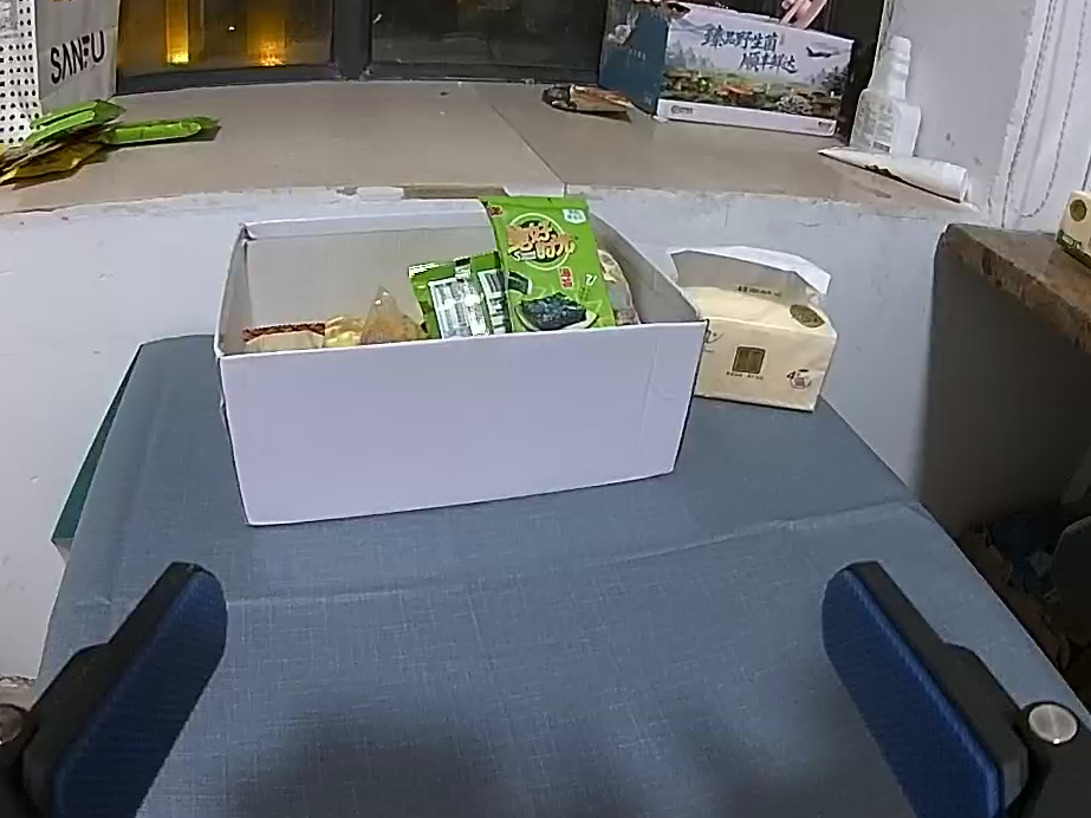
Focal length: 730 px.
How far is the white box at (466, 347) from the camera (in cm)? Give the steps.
Real size ≈ 28.0 cm
Edge pixels: (220, 376), (701, 320)
Size in pixels = √((701 - 220)² + (376 - 320)²) = 484 px
Distance from the camera = focal length · real size / size in pixels = 730 · 28.0 / 484 = 42.2 cm
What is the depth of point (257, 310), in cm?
55.4
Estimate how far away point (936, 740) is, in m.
0.072
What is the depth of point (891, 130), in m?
0.859
